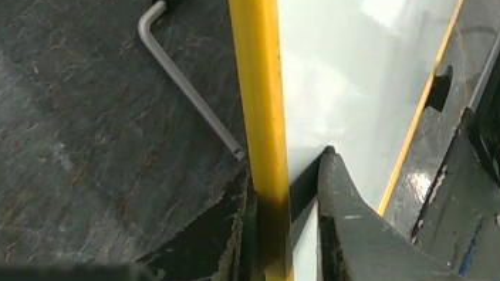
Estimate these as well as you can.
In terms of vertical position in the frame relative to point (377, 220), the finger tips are further up.
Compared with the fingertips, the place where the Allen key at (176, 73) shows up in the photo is higher.
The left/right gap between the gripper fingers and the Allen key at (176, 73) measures 4.9 centimeters to the left.
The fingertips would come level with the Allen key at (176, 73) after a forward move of 8.2 centimeters.
